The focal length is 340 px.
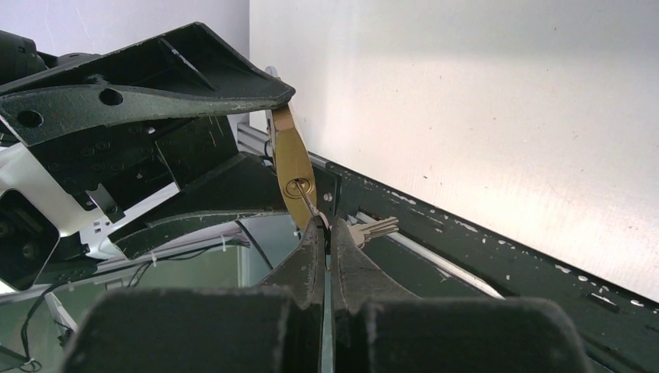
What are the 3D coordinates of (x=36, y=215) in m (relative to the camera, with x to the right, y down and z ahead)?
(-0.162, 0.016, 0.182)

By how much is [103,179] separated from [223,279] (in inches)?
31.47

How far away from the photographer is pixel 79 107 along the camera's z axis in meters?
0.147

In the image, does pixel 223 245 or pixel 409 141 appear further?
pixel 223 245

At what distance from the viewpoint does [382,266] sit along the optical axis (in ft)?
1.483

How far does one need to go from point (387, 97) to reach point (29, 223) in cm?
34.9

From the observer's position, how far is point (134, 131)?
18.7 centimetres

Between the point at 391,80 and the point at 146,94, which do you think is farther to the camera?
the point at 391,80

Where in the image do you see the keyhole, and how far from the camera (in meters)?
[296, 186], 0.165 meters

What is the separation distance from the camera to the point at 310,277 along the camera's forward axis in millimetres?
83

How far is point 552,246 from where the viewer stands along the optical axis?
0.920ft

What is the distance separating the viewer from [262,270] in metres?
0.814

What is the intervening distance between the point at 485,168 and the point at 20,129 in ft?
1.084

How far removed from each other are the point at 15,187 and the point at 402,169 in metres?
0.341

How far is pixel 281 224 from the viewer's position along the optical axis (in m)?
0.690

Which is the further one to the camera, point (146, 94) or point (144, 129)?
point (144, 129)

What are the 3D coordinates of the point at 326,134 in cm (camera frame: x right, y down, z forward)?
(-1.0, -8.2, 52.2)

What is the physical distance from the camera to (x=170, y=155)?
8.21 inches
